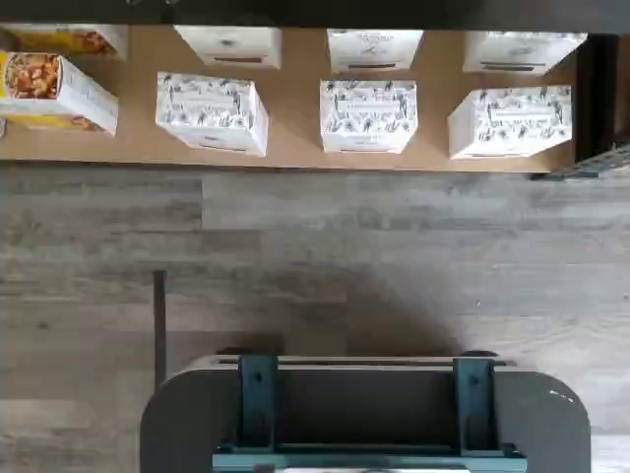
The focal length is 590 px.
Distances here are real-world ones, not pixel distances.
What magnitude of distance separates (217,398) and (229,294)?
0.35 metres

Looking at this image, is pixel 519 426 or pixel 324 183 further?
pixel 324 183

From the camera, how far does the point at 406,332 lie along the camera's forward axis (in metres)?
1.00

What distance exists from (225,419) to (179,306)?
0.38 metres

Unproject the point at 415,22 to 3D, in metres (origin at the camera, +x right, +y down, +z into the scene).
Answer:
(0.051, -0.124, 0.330)

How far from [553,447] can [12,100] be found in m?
0.77

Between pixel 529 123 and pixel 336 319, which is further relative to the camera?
pixel 336 319

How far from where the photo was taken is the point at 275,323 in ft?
3.30

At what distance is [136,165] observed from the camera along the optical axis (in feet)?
3.31

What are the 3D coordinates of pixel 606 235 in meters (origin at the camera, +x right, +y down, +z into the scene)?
(0.468, -0.020, 0.987)

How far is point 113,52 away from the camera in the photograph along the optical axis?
2.994 ft

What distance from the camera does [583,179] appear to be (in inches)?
38.95

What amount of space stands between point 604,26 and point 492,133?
41.5 centimetres

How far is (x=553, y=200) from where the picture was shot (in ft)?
3.25

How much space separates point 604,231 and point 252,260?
588mm

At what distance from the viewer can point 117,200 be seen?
3.329 feet

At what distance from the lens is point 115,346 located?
101.5 centimetres

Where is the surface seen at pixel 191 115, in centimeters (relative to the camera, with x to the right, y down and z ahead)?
(-16.8, -16.7, 75.8)

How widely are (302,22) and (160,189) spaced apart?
2.392ft

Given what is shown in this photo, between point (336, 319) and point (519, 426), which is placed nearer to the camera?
point (519, 426)

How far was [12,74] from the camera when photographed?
2.448ft
